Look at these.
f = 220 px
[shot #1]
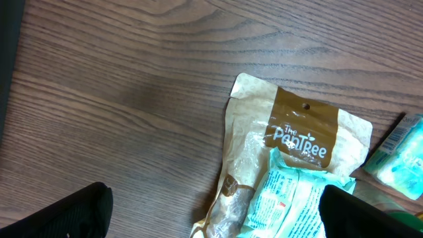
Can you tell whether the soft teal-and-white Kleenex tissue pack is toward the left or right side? Right.
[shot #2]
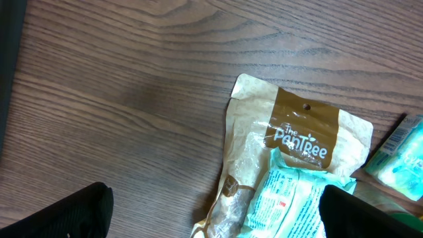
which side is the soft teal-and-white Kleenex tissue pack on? Right.
